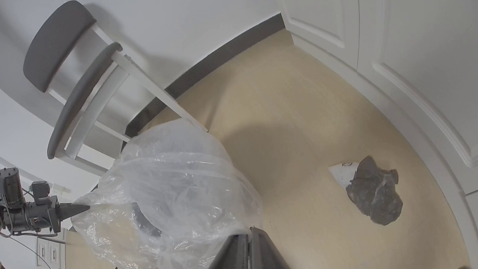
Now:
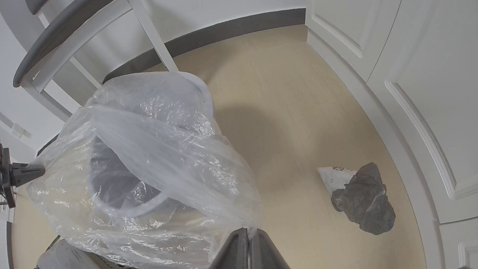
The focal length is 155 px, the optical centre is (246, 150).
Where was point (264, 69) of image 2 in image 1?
[261, 85]
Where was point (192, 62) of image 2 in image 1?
[197, 96]
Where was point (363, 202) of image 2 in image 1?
[367, 196]
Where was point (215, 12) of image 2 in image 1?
[203, 45]
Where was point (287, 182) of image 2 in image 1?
[302, 187]
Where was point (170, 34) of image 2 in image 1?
[171, 77]
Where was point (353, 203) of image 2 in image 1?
[360, 198]
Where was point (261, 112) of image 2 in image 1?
[267, 128]
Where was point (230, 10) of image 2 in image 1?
[216, 39]
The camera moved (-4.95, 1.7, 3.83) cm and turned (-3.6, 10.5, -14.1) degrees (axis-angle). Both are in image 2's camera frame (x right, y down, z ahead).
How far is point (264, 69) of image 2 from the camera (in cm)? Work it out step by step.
Match in image 1: (261, 85)
Lens distortion: too large to triangulate
Depth by eye ≈ 54.5 cm
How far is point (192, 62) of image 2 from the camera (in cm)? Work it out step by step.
Match in image 1: (197, 96)
Lens distortion: too large to triangulate
Depth by eye ≈ 65.0 cm
